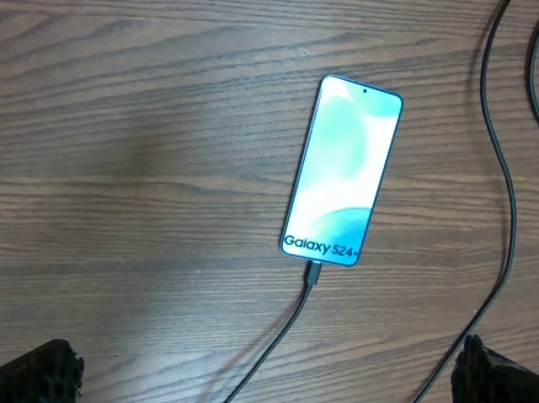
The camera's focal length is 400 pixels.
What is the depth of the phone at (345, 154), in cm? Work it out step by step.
Real span ~ 15.8 cm
Edge pixels: (319, 261), (364, 83)
Span in the image = sqrt((364 - 319)**2 + (261 - 83)**2) = 184 px
Distance = focal length * real span / span in the image = 400 * 15.8 / 184 = 34.3 cm
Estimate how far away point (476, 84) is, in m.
0.36
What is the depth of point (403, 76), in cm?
34.9
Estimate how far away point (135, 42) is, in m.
0.31
